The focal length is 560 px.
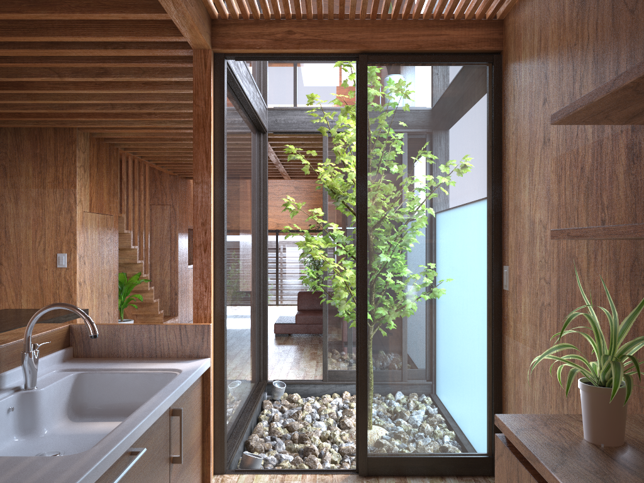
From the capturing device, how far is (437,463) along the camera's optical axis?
3004 mm

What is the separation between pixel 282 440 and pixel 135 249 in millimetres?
3584

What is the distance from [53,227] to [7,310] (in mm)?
865

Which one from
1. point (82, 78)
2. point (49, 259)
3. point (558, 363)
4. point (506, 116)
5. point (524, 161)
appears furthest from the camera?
point (49, 259)

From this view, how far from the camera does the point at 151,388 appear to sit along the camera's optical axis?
2.00 m

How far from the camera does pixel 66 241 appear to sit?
5.05 m

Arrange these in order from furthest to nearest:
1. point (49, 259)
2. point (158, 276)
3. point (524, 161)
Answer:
1. point (158, 276)
2. point (49, 259)
3. point (524, 161)

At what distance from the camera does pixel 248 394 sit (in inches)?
172

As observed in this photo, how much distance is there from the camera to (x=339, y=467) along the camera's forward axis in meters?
3.54

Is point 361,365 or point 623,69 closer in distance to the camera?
point 623,69

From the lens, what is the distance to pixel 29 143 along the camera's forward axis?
5050 mm

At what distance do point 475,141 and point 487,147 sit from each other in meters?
0.07

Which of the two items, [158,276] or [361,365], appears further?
[158,276]

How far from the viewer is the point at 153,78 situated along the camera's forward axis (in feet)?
11.5

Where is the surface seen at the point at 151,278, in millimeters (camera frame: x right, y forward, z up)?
(-2711, 8403, -506)

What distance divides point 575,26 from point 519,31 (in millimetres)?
670

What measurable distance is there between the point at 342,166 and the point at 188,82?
1740mm

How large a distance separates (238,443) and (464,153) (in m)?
2.23

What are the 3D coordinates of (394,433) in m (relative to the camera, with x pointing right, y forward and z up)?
(0.34, 3.01, -1.02)

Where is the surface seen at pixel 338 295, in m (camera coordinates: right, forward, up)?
(0.05, 3.82, -0.35)

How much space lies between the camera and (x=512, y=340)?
9.25ft

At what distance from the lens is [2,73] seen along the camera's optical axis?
11.4ft
